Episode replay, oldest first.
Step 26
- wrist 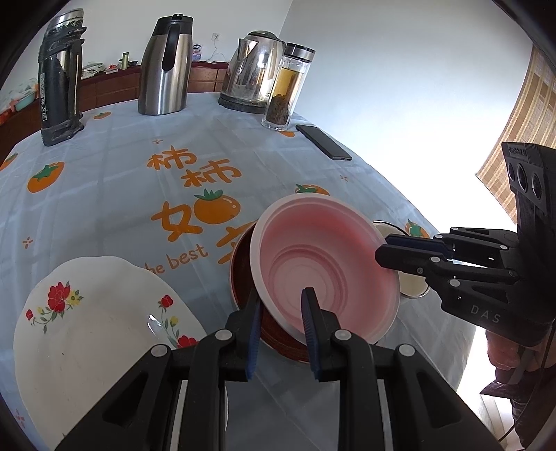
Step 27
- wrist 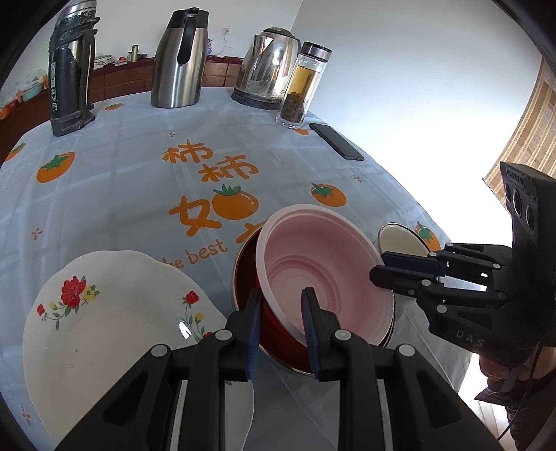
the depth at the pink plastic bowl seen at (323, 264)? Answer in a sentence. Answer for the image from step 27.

The pink plastic bowl seen at (323, 264) has a depth from the camera of 184 millimetres.

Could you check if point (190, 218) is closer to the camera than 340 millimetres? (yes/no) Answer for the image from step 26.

Yes.

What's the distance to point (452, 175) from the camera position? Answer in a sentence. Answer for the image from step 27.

Relative to the camera, point (452, 175) sits at a depth of 1023 millimetres.

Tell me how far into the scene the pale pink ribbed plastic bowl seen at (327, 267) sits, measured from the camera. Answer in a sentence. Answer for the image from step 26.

The range from the camera to the pale pink ribbed plastic bowl seen at (327, 267) is 178 millimetres.

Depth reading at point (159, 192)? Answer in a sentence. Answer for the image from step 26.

Measured from the camera, point (159, 192) is 230 millimetres away.

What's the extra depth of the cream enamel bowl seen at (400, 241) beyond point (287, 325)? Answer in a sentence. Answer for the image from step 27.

The difference in camera distance, the cream enamel bowl seen at (400, 241) minus point (287, 325), is 152 millimetres.

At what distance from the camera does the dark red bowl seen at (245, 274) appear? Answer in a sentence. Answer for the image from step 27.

The range from the camera to the dark red bowl seen at (245, 274) is 130 millimetres.

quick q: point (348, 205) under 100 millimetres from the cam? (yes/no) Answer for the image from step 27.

No.

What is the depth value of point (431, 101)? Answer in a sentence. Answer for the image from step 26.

Along the camera's viewing axis, point (431, 101) is 930 millimetres out.

